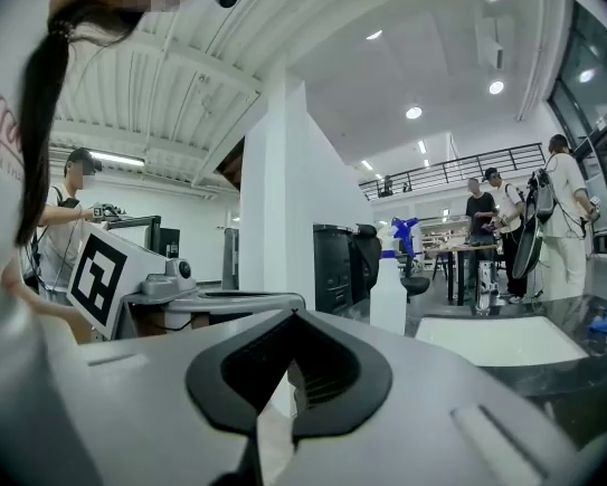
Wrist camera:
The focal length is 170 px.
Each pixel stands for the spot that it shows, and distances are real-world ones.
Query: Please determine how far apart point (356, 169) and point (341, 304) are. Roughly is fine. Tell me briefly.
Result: approx 7.6 m
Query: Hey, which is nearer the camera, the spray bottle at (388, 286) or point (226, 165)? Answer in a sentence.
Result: Pretty sure it's the spray bottle at (388, 286).
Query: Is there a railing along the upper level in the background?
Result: Yes, a dark railing runs along the upper level.
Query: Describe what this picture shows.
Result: A wide-angle view from a gripper shows a bright white indoor space with a bottle on a dark counter, a black-and-white square marker on the left, and several people standing around.
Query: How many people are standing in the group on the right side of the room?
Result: Three people are standing there.
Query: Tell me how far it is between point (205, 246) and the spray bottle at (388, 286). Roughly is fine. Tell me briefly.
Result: ~4.1 m
